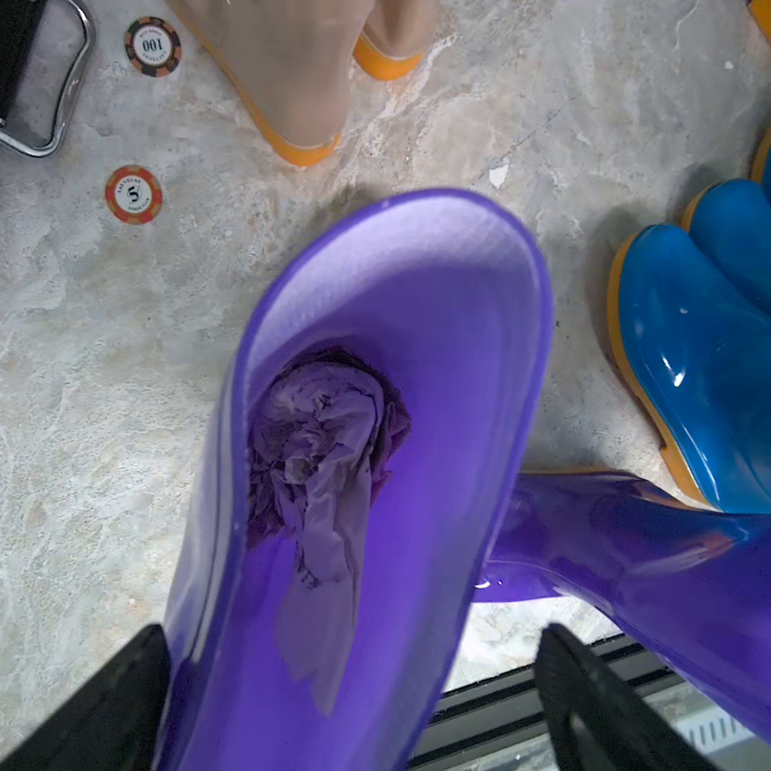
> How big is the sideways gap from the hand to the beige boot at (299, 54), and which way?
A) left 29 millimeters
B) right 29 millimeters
A)
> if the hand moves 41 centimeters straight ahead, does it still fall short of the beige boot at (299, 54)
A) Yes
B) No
B)
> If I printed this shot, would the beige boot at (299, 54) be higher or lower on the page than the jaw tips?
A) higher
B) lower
A)
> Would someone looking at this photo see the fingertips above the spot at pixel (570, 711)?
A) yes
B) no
A)
